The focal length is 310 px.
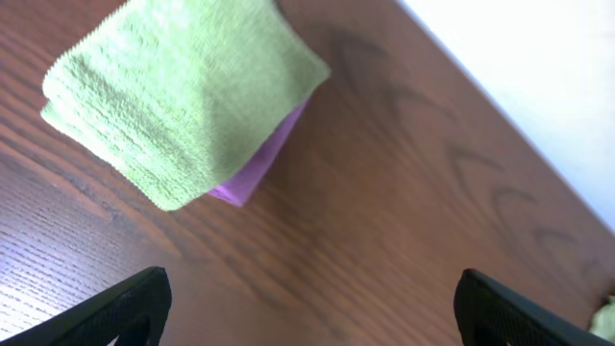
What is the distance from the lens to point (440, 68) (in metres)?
0.374

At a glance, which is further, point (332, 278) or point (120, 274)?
point (332, 278)

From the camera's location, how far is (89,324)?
6.3cm

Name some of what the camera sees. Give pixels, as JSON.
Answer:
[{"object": "cloth", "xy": [183, 96]}]

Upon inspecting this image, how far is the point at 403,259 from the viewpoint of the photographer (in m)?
0.342

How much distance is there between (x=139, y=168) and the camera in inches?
7.75

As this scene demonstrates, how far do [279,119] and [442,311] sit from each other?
0.302 metres

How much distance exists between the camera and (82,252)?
0.732 ft

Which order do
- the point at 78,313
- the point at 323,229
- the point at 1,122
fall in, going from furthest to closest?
the point at 323,229 → the point at 1,122 → the point at 78,313

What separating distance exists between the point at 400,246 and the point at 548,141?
0.933ft

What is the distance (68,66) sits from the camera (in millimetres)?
173

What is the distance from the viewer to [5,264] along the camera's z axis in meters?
0.206

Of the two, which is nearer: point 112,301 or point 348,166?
point 112,301

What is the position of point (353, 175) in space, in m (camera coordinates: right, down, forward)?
(0.044, 0.002, 0.318)

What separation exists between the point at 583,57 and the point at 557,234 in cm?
26.4

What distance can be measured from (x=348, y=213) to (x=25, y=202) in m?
0.256

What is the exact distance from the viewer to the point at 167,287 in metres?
0.096

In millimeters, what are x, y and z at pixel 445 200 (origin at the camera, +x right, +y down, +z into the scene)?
(161, 32, 370)
